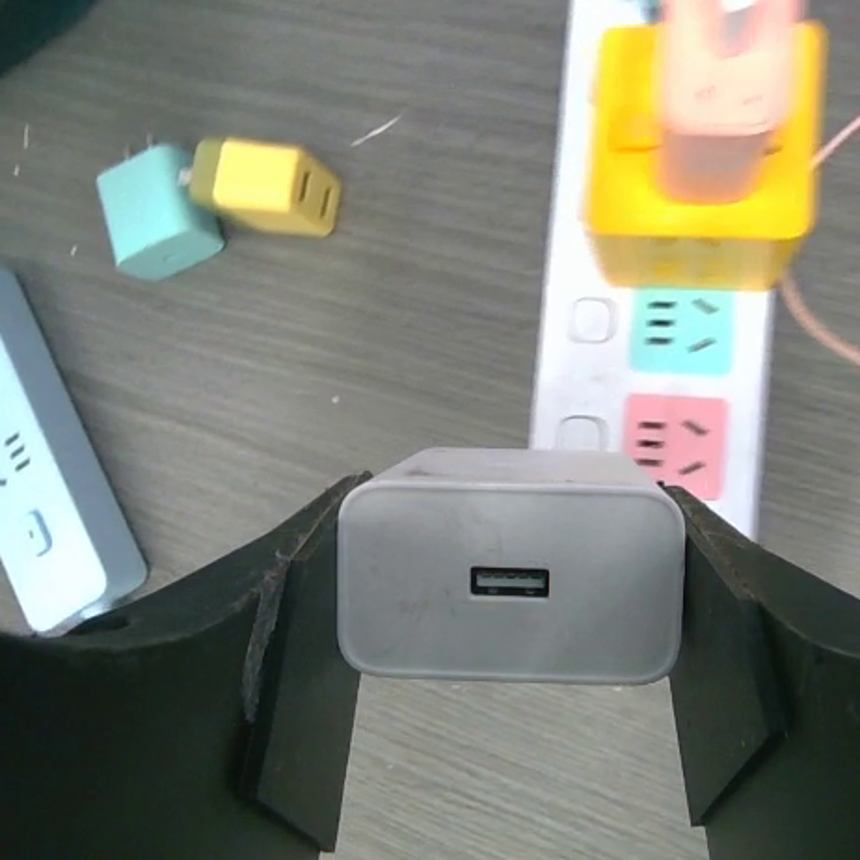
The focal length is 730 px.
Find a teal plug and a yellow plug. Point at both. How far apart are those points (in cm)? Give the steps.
Teal plug: at (162, 233), depth ~ 29.9 cm
Yellow plug: at (270, 187), depth ~ 27.6 cm
Offset in the image plane ~ 5.5 cm
Depth offset = 29.9 - 27.6 = 2.3 cm
Total distance = sqrt(offset in the image plane**2 + depth offset**2) = sqrt(5.5**2 + 2.3**2) = 6.0 cm
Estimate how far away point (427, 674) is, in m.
0.112
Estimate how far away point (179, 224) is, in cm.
29.9
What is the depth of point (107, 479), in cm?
32.5
